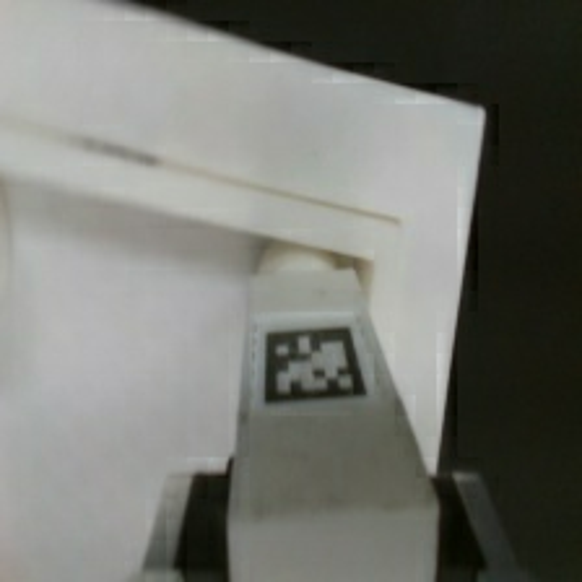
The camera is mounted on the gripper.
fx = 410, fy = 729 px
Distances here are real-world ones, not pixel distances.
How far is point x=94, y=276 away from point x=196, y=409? 0.04 metres
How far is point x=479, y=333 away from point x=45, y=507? 0.17 metres
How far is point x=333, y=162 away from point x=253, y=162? 0.02 metres
